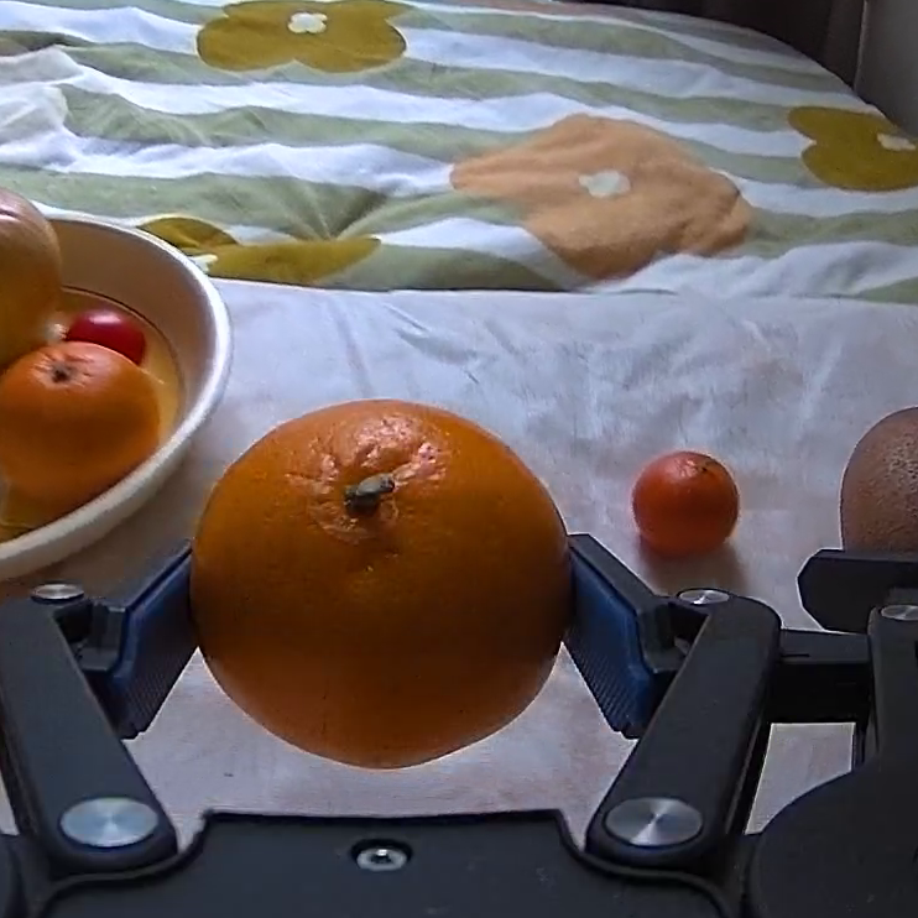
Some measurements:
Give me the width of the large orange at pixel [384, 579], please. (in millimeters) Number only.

53

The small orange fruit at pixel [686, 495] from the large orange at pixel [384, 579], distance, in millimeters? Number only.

198

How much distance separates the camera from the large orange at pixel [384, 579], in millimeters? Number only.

117

